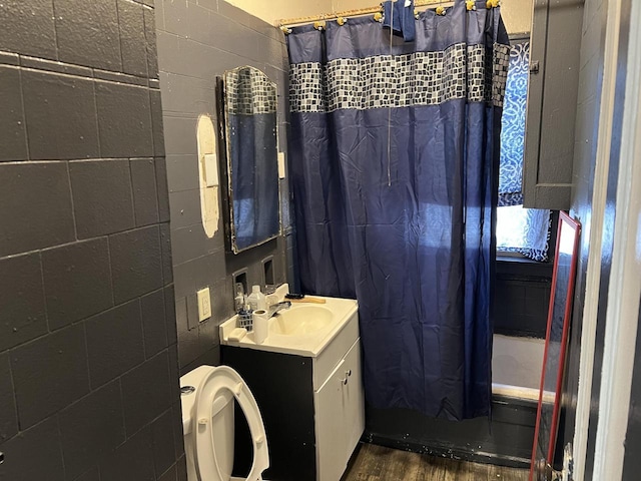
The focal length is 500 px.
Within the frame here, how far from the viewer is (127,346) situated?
107cm

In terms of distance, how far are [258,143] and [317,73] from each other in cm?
52

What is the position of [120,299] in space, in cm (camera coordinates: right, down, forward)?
(-42, 12, 104)

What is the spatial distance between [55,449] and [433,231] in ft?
6.16

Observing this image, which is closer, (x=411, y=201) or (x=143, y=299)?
(x=143, y=299)

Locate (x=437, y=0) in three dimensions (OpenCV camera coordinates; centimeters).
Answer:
(53, -109, 229)

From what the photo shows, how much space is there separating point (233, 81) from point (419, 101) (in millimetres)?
869

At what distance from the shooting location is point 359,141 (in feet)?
8.17

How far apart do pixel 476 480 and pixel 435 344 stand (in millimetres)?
699

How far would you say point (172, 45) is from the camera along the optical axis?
1.77 meters

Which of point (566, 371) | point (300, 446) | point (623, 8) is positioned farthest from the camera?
point (300, 446)

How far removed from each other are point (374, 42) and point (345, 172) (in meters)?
0.63

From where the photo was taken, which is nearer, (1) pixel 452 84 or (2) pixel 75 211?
(2) pixel 75 211

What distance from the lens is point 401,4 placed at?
230 centimetres

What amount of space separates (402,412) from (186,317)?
4.58ft

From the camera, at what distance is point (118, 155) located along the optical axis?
1.03 meters

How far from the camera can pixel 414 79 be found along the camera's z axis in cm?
237

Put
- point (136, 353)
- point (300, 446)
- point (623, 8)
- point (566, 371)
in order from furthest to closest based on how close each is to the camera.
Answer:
point (300, 446) > point (566, 371) > point (136, 353) > point (623, 8)

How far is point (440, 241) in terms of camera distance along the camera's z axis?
2420mm

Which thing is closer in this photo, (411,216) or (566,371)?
(566,371)

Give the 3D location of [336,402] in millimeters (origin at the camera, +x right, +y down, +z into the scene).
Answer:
(70, 733, 2277)

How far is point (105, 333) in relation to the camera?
1.01 m

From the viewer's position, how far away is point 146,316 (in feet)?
3.68
